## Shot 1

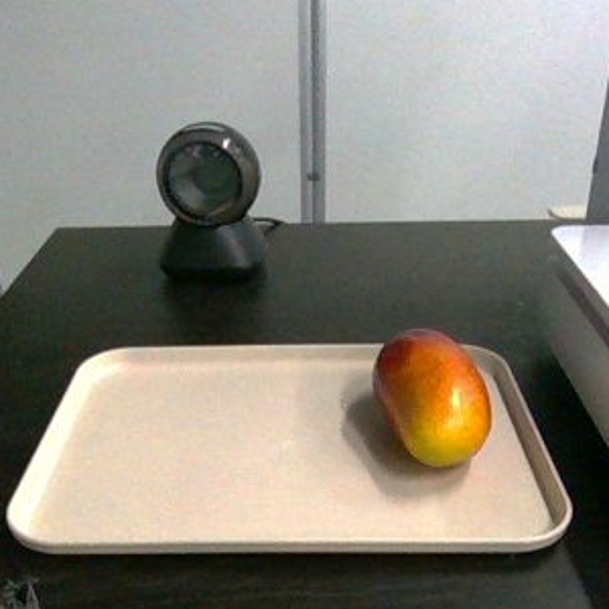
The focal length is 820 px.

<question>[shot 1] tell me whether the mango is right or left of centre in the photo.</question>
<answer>right</answer>
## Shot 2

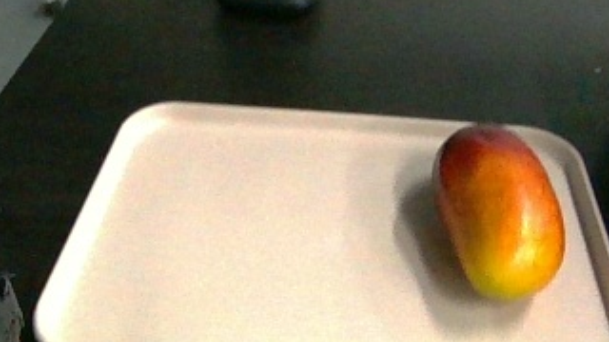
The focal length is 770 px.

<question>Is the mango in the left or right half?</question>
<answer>right</answer>
